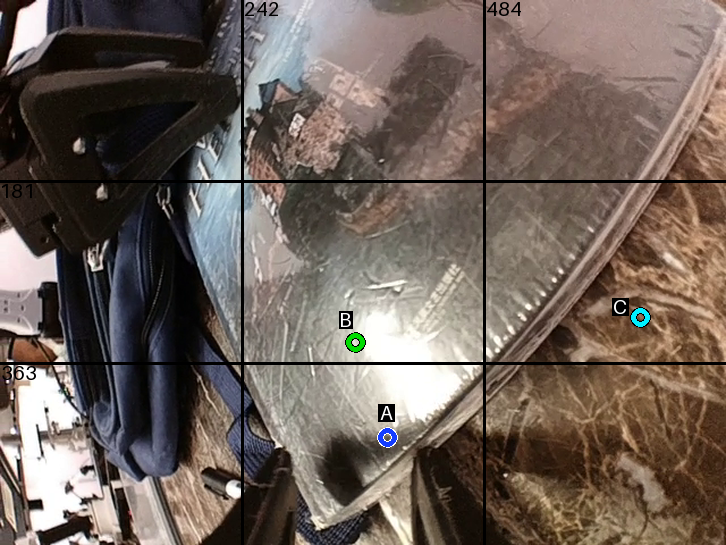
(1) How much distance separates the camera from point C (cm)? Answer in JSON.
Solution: {"result_cm": 5.9}
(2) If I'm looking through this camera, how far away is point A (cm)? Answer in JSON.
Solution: {"result_cm": 7.8}
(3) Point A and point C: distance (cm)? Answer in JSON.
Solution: {"result_cm": 5.7}
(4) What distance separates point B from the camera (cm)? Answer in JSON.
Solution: {"result_cm": 8.6}
